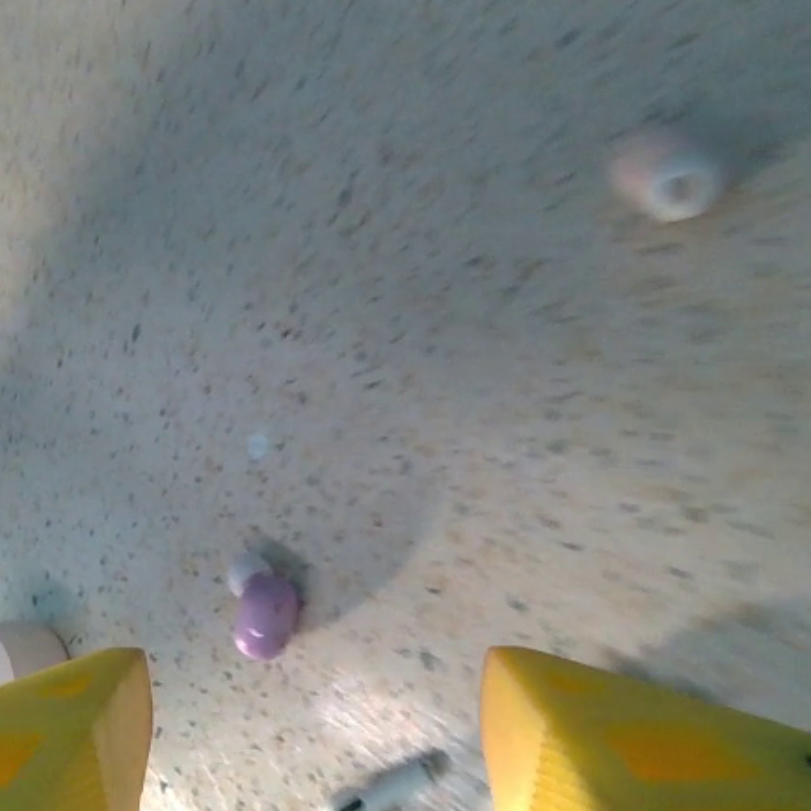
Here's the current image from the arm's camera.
Input: To set a cup down right next to the purple earbud seen at [265, 616], which side of the image should it go on, left or right?
A. left B. right
Output: A
Input: Would a gripper entering from the right border of the photo reach the purple earbud seen at [265, 616] sooner than one entering from the left border?
A. no B. yes
Output: A
